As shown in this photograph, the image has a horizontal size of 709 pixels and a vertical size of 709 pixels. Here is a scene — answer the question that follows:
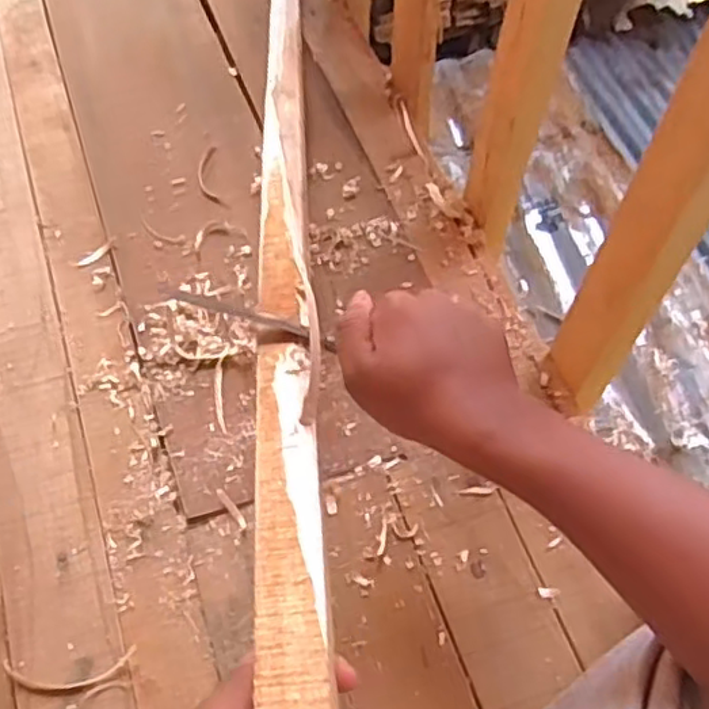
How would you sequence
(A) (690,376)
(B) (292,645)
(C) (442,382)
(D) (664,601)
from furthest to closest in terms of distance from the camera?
(A) (690,376), (C) (442,382), (D) (664,601), (B) (292,645)

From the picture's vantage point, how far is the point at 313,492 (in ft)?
1.281

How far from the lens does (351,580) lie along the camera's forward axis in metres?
0.600

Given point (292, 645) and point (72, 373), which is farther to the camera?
point (72, 373)

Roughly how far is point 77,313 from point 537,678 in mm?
521

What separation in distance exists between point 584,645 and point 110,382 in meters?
0.457

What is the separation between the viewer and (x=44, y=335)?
71.7cm

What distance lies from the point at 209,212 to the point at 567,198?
2.638ft

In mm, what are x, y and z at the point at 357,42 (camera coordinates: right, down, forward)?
(0, -376, 984)

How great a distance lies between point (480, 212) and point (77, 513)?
486mm

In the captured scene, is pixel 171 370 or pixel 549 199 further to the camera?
pixel 549 199

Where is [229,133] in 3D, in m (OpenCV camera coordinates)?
(-0.139, -0.240, 0.863)

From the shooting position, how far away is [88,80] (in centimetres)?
92.6

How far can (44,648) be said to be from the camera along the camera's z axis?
55.4cm

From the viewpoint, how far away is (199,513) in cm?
62.0

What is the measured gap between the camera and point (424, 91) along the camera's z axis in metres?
0.903

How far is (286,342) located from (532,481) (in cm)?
16.5

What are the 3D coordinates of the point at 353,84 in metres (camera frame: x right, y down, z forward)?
(-0.005, -0.308, 0.928)

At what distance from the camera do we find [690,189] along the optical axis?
529 mm

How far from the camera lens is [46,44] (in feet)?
3.168

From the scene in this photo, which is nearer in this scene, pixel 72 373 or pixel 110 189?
pixel 72 373

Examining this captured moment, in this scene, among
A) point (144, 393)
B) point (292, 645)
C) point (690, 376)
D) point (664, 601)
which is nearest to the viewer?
point (292, 645)

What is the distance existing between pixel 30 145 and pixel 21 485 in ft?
1.403
